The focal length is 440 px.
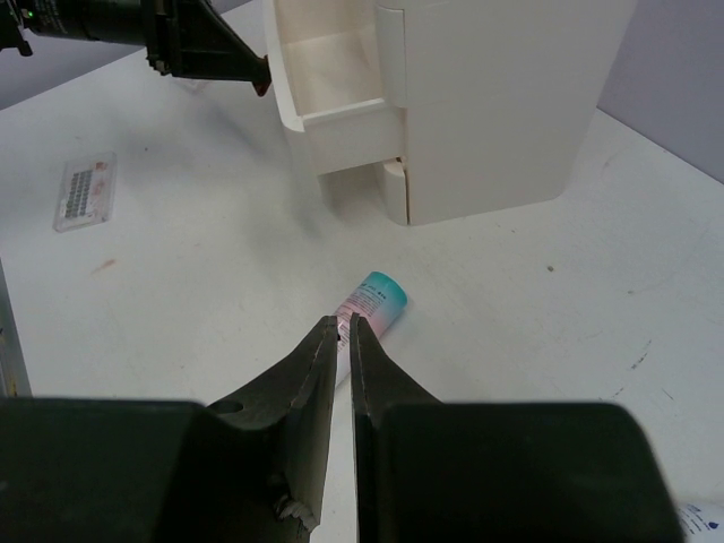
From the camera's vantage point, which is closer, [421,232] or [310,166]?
[310,166]

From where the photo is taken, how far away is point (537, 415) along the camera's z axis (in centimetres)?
3.4

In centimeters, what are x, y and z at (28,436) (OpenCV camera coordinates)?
(-2.4, 1.2, 3.2)

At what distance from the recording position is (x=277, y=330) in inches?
16.89

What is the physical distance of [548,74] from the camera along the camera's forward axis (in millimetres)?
338

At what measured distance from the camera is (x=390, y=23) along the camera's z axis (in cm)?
29.1

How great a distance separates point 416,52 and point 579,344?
10.98 inches

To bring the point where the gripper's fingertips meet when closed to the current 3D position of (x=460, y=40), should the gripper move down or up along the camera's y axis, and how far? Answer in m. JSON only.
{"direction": "up", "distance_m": 0.182}

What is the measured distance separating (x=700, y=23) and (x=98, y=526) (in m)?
0.568

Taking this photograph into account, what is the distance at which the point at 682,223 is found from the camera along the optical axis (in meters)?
0.446

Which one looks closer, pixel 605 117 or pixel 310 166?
pixel 310 166

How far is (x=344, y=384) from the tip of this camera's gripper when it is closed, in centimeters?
25.5

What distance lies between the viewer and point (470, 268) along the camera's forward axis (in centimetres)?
44.4

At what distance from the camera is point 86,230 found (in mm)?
528

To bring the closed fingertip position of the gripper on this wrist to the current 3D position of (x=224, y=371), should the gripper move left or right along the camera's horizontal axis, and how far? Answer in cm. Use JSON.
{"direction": "left", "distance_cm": 12.2}

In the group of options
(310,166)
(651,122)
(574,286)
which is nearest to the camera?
(310,166)

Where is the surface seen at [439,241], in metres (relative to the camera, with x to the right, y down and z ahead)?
(0.081, -0.038, 0.465)

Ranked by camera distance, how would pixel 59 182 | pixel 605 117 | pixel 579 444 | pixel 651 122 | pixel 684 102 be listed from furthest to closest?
pixel 59 182 > pixel 605 117 > pixel 651 122 > pixel 684 102 > pixel 579 444

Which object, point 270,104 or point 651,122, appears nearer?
point 651,122

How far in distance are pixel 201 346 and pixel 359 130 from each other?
0.251 m

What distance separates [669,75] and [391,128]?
0.323 m

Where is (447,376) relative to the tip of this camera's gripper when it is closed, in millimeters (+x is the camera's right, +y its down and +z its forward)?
(81, 69, 239)

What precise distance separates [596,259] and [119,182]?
569 millimetres

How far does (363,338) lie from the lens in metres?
0.121

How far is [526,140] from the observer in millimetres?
398

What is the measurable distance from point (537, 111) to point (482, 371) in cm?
22.7

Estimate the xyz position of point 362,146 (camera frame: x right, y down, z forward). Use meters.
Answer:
(0.000, -0.111, 0.372)
